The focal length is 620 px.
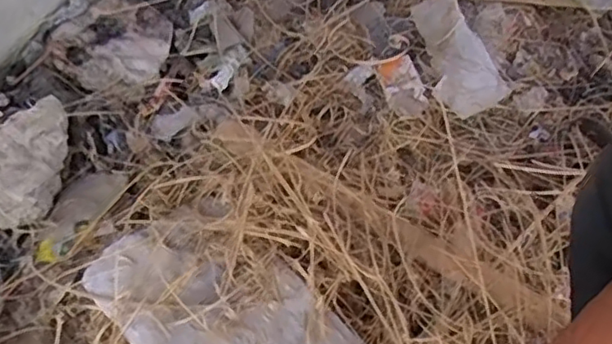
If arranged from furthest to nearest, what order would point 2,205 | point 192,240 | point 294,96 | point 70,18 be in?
point 70,18
point 294,96
point 2,205
point 192,240

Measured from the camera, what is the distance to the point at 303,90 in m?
1.04

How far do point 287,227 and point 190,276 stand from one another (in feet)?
0.42

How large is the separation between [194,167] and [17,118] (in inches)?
11.14

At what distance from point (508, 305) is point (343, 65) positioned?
51.1cm

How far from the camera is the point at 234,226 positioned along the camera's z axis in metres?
0.79

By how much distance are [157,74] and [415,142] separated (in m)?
0.48

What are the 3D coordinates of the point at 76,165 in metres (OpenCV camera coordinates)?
(-0.364, -0.008, 1.055)

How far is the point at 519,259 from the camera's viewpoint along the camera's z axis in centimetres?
73.4

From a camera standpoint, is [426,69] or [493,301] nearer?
[493,301]

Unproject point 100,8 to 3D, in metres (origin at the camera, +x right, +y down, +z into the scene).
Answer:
(-0.369, -0.298, 1.205)

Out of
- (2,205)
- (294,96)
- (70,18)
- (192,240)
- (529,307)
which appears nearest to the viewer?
(529,307)

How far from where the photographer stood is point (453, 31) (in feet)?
3.40

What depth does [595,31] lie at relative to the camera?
100.5 centimetres

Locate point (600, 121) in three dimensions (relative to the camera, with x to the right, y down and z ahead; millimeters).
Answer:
(447, -78, 891)

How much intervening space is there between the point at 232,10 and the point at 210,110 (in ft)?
0.88

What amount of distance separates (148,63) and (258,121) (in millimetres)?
263

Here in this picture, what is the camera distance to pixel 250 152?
2.799 ft

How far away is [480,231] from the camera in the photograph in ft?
2.45

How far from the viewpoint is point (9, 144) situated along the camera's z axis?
0.98 metres

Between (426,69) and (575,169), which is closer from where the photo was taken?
(575,169)

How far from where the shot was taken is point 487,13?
1.08 meters

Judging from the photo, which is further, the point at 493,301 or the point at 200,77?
the point at 200,77
